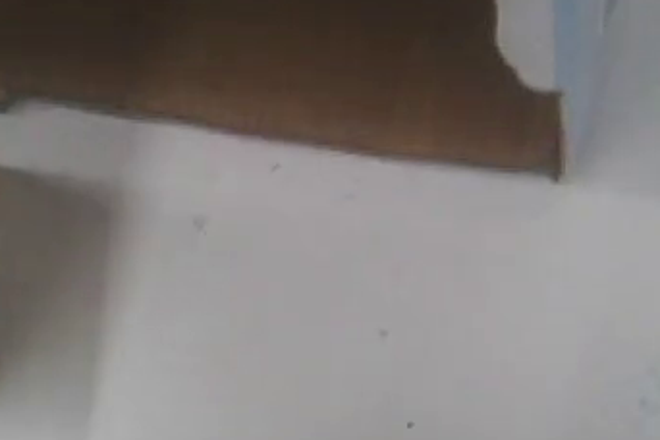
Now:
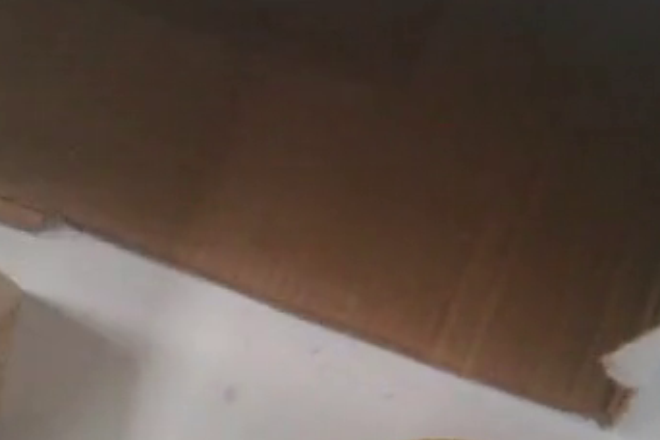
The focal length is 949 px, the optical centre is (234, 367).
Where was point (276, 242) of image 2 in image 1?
[226, 71]
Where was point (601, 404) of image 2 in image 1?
[550, 156]
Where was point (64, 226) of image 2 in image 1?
[29, 99]
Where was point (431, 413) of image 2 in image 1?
[391, 205]
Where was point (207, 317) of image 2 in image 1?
[169, 155]
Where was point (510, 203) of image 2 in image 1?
out of view
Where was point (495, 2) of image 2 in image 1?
out of view
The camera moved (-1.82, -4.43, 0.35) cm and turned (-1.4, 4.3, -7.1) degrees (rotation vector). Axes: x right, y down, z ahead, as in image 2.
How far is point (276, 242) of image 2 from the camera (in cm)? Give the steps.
Same point in image 1: (226, 71)
Lens distortion: small
Corrected for the turn = (226, 71) rotated by (1.4, -4.3, 7.1) degrees = (193, 42)
Parallax in y = 42 - 242 = -200 px
Pixels from centre = 42 - 367 = -325 px
Depth = (focal length * move down - pixels from centre * move ahead) / parallax = (949 * (-4.43) - (-325) * 0.35) / (-200) = (-4204.07 - (-113.75)) / (-200) = -4090.32 / (-200) = 20.5 cm
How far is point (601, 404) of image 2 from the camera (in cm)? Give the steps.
Same point in image 1: (550, 156)
Lens distortion: small
Corrected for the turn = (550, 156) rotated by (1.4, -4.3, 7.1) degrees = (499, 172)
Parallax in y = 172 - 404 = -232 px
Pixels from centre = 172 - 367 = -195 px
Depth = (focal length * move down - pixels from centre * move ahead) / parallax = (949 * (-4.43) - (-195) * 0.35) / (-232) = (-4204.07 - (-68.25)) / (-232) = -4135.82 / (-232) = 17.8 cm
